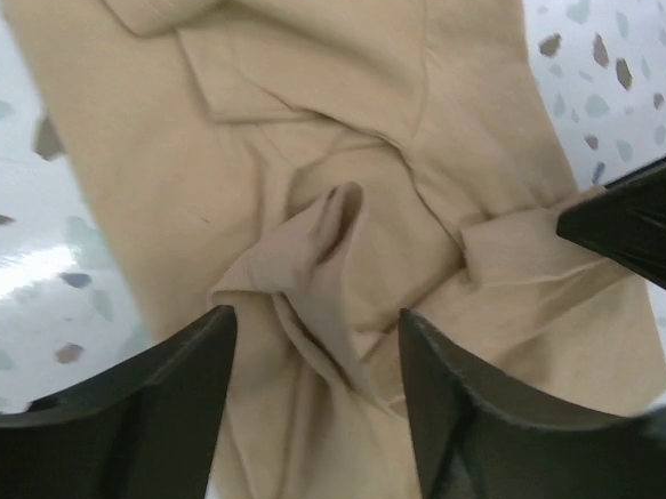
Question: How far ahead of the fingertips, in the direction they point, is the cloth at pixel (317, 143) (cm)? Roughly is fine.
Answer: Approximately 10 centimeters.

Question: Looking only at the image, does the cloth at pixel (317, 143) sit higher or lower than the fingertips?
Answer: Higher.

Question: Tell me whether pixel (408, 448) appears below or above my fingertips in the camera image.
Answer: Below.

